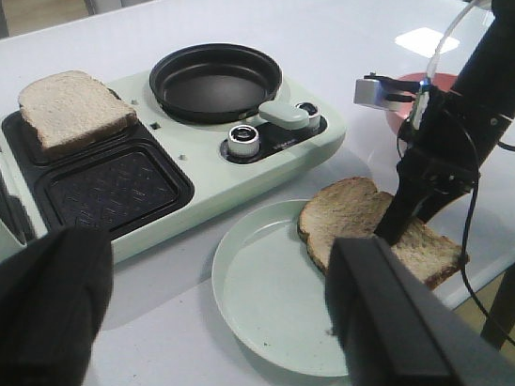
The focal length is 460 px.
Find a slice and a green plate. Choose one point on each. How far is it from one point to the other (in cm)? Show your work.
Slice: pixel (71, 111), depth ≈ 53.2 cm
Green plate: pixel (268, 285), depth ≈ 43.0 cm
Difference across the image ≈ 27.7 cm
Depth difference = 53.2 - 43.0 = 10.2 cm
Total distance = √(difference across the image² + depth difference²) = √(27.7² + 10.2²) = 29.5 cm
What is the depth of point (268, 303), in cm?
41.5
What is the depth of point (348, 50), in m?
0.78
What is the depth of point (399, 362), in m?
0.07
